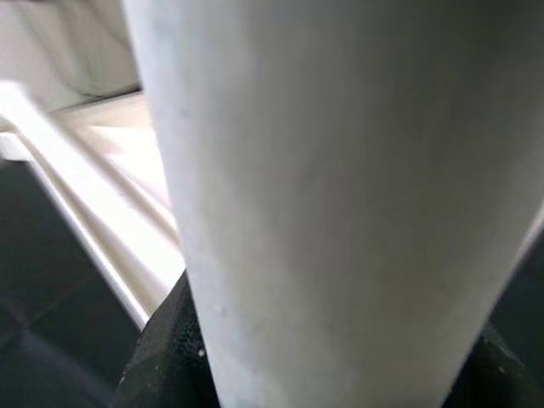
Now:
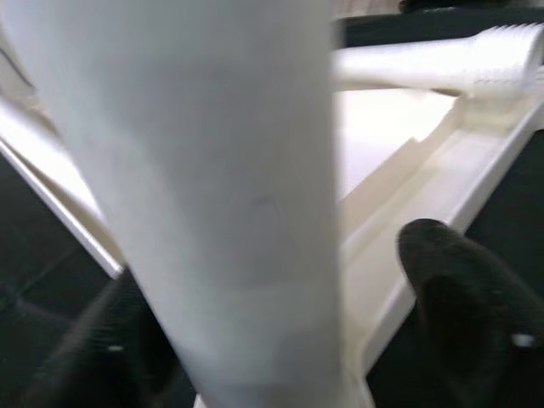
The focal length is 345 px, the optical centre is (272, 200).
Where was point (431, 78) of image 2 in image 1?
hidden
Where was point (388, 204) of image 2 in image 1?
hidden
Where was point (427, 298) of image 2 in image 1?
on the gripper
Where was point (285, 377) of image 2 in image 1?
out of view
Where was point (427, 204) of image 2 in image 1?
hidden
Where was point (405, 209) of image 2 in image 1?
hidden
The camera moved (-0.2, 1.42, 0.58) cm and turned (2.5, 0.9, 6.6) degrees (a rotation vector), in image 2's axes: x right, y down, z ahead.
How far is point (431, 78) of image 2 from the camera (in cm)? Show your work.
In image 1: hidden, so can't triangulate
Estimated depth ~ 21.7 cm
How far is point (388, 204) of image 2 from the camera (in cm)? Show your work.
In image 1: hidden, so can't triangulate
Estimated depth ~ 18.5 cm
